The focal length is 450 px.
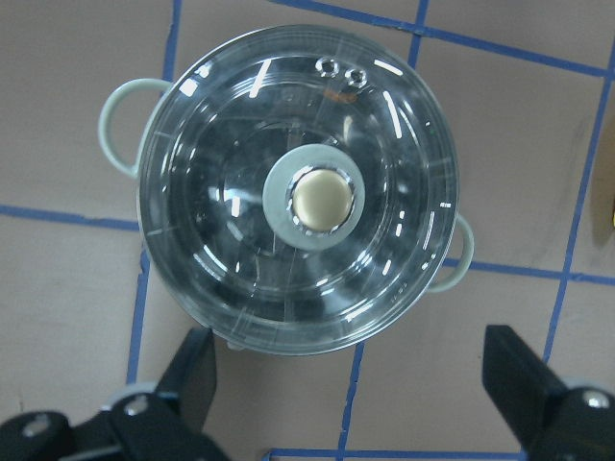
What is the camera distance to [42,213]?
16.76 inches

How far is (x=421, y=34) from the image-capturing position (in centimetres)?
46.7

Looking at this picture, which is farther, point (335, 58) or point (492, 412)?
point (492, 412)

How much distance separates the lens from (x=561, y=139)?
0.52 meters

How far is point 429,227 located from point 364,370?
0.735 feet

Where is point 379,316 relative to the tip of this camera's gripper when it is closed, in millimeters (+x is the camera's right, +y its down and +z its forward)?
(40, 32, 203)

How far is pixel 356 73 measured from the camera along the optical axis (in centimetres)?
32.8

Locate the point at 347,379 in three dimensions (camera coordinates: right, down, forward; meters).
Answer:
(0.036, 0.171, 0.510)

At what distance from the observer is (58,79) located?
0.41 metres

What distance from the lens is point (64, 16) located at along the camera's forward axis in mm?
406

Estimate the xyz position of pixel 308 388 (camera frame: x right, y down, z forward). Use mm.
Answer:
(-7, 179, 503)

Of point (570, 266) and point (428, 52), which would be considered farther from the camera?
point (570, 266)

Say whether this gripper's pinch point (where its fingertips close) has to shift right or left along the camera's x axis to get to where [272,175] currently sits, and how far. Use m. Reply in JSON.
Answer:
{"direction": "left", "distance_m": 0.039}

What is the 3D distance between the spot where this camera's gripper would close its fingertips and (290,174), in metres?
0.14

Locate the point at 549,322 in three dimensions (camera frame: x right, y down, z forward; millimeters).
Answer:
(286, 114, 549)

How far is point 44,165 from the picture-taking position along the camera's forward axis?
420mm

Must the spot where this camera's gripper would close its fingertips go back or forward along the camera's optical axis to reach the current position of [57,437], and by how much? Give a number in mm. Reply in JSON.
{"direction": "back", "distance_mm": 68}

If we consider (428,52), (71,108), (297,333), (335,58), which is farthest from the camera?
(428,52)

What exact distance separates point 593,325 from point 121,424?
24.22 inches

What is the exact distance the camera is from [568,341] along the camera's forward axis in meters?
0.56

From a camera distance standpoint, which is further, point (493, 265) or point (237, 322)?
point (493, 265)

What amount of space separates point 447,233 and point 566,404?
266 millimetres

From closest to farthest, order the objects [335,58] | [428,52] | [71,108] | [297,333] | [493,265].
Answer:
1. [335,58]
2. [297,333]
3. [71,108]
4. [428,52]
5. [493,265]

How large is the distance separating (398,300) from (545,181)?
275mm

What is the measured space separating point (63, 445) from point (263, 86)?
10.91 inches

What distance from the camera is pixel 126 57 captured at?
1.378 feet

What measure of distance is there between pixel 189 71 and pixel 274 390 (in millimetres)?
346
